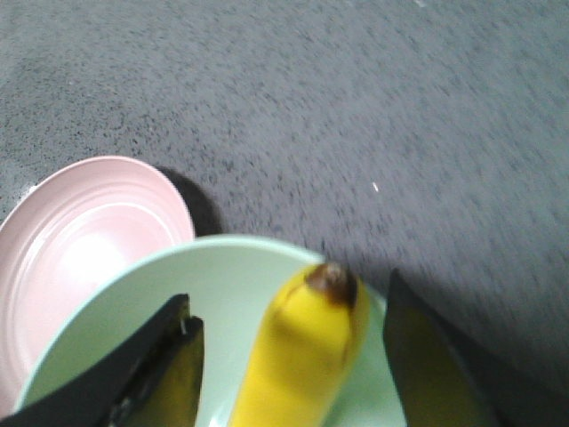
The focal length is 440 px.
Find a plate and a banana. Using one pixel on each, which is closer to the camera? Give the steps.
Plate: pixel (105, 211), depth ≈ 34.0 cm
Banana: pixel (313, 328), depth ≈ 14.1 cm
Comparison: 14.1 < 34.0
Answer: banana
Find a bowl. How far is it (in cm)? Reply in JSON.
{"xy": [232, 275], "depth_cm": 20.6}
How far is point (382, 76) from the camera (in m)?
0.306
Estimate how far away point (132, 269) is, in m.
0.197
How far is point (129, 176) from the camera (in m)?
0.324
